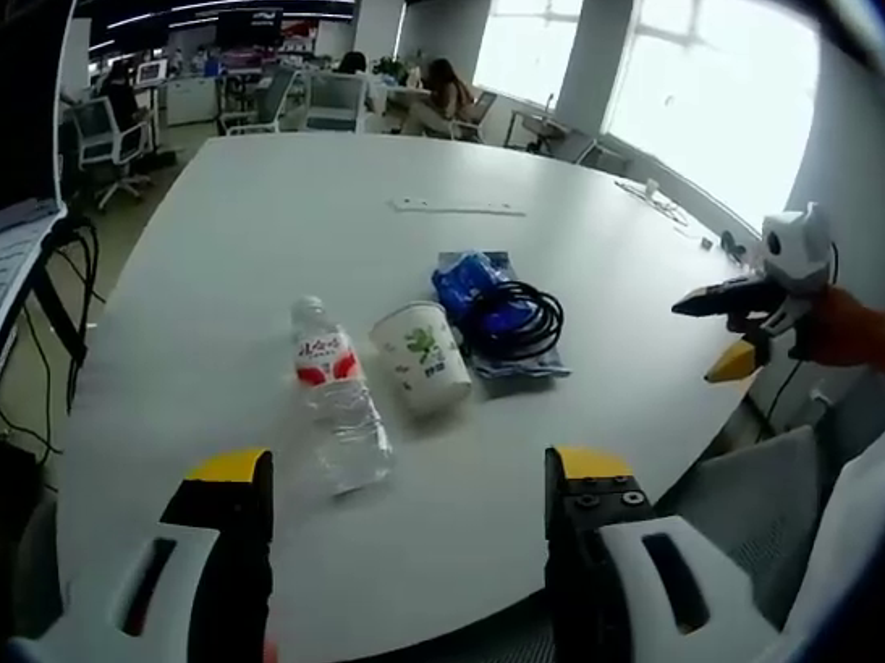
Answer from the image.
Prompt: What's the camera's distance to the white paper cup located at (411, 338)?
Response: 27.4 cm.

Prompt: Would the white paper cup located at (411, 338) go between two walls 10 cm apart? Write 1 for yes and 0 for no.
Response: 1

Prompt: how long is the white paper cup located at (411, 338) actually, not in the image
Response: 8.9 cm.

